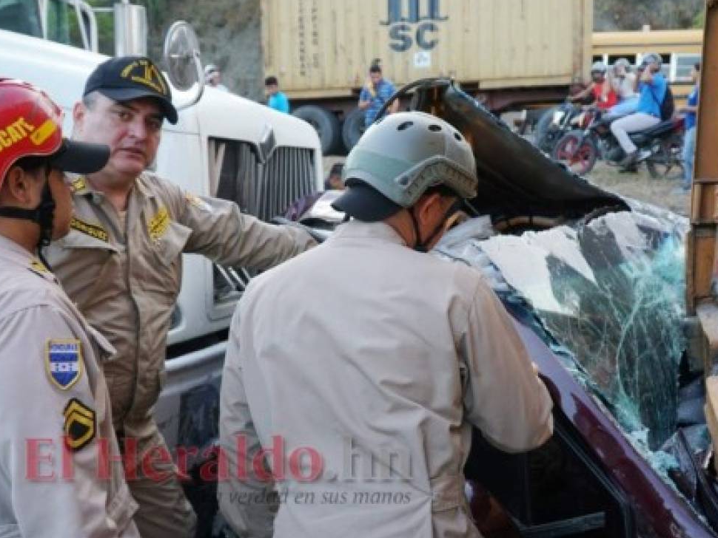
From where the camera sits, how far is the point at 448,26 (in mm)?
15460

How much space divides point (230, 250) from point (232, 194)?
847 mm

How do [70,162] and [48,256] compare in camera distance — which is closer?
[70,162]

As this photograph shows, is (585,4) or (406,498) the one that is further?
(585,4)

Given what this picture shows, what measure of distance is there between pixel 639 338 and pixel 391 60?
1384 centimetres

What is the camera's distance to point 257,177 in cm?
379

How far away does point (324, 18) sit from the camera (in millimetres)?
16109

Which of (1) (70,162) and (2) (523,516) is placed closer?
(1) (70,162)

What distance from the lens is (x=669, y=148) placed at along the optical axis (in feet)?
40.1

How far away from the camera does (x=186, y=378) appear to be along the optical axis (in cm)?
307

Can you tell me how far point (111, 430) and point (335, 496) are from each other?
1.71ft

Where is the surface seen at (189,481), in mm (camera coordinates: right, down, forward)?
(-601, 757, 2932)

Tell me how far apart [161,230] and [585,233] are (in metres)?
1.57

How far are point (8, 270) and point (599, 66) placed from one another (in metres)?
13.7

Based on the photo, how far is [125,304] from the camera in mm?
2358

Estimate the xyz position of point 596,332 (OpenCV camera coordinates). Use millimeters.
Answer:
(764, 206, 2614)

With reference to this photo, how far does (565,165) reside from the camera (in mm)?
3378

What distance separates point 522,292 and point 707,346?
0.60 meters

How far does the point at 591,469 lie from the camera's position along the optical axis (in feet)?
6.80

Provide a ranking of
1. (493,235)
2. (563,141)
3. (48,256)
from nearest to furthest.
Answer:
(48,256)
(493,235)
(563,141)

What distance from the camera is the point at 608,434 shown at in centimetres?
205

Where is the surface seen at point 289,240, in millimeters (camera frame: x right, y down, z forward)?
(-245, -101, 2939)

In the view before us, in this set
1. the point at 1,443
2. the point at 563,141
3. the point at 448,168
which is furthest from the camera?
the point at 563,141
